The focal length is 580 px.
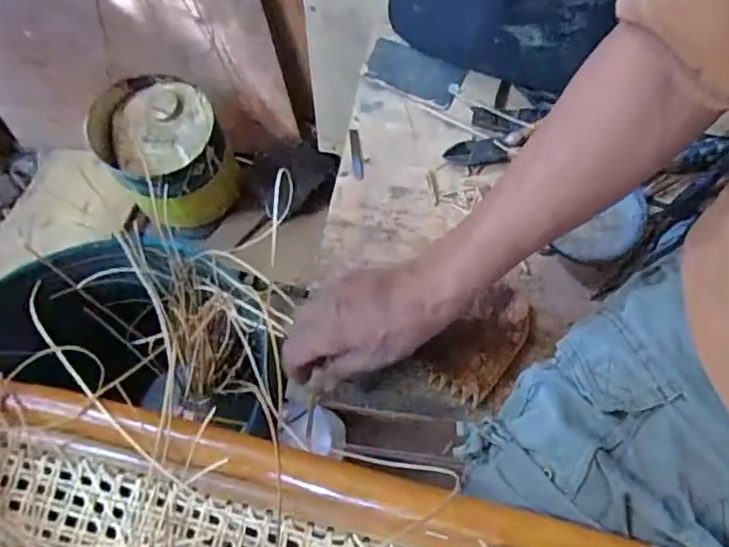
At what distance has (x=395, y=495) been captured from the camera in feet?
1.19

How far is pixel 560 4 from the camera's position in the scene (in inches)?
18.57

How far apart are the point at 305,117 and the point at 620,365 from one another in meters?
0.72

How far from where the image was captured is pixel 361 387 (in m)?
0.47

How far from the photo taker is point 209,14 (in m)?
0.87

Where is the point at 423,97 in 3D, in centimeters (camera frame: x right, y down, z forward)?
(6.1, -17.1, 57.3)

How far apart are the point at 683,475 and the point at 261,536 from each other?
26.2 cm

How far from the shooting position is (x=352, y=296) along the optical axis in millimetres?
406

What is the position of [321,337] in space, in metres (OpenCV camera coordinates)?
(-0.026, 0.043, 0.396)

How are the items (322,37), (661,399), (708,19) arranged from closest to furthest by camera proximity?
(708,19) < (661,399) < (322,37)

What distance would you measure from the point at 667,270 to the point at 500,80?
259mm

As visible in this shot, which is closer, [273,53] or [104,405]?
[104,405]

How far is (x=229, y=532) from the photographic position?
379 millimetres

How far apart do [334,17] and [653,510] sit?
0.58 meters

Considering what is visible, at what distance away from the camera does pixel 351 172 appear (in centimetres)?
55.1

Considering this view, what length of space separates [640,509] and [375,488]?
0.528 feet

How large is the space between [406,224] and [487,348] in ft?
0.45

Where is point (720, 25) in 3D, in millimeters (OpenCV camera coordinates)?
(165, -115, 252)

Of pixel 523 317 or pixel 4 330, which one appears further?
pixel 4 330

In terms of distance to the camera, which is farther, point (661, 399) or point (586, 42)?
point (586, 42)

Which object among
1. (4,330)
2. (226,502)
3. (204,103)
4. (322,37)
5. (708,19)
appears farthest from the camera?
(204,103)

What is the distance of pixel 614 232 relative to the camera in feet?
1.53

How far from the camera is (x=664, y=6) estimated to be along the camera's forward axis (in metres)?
0.27
